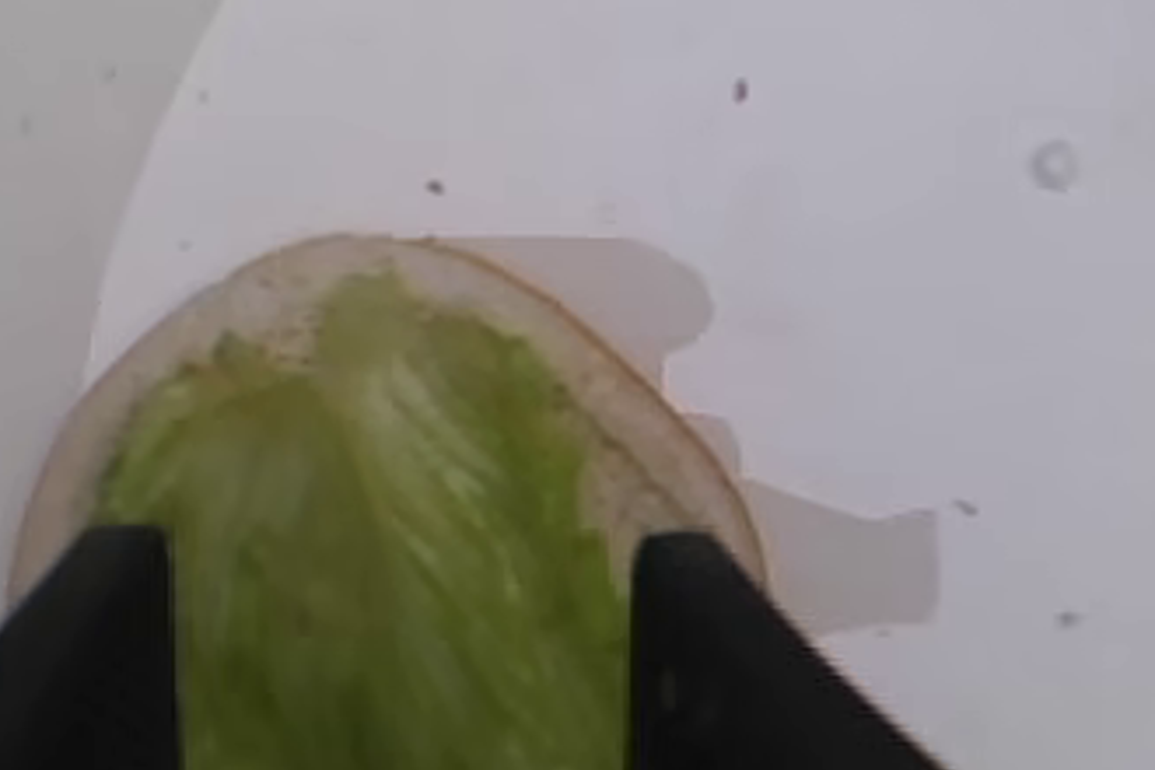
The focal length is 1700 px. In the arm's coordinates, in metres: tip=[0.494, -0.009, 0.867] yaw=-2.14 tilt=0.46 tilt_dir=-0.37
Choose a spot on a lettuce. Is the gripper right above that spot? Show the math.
Lettuce: at (390, 708)
Spot straight below the gripper: (453, 464)
Error right in the image ≈ -0.006 m
Error up in the image ≈ -0.025 m
Image right, in the arm's axes = (cos(yaw), sin(yaw)) = (cos(-2.14), sin(-2.14)) = (-0.539, -0.842)
Image up, in the arm's axes = (-sin(yaw), cos(yaw)) = (0.842, -0.539)
Move = error right × image right + error up × image up = -0.006 × (-0.539, -0.842) + (-0.025) × (0.842, -0.539) = (-0.018, 0.019) m
Goal = tip + move = (0.494, -0.009) + (-0.018, 0.019) = (0.476, 0.010) m
Distance to move = √((-0.018)² + 0.019²) = 0.026 m
Lined up (within 0.02 m)? 0.026 ≥ 0.02, so no
